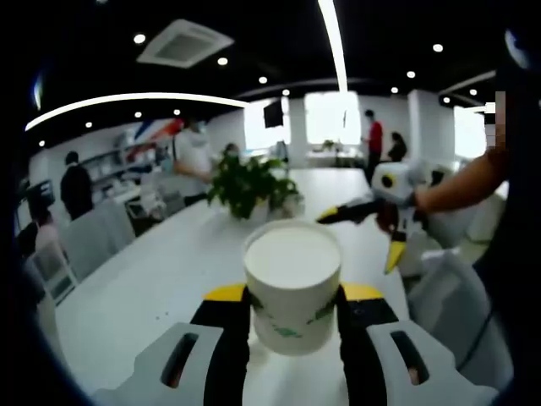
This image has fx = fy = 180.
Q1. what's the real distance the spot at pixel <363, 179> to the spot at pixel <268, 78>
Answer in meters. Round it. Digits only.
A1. 4.09

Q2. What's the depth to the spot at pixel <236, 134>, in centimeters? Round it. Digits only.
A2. 575

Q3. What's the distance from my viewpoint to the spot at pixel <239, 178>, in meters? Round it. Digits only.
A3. 0.67

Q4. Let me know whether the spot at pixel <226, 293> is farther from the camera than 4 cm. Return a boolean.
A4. true

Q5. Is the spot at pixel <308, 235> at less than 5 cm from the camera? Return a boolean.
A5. false

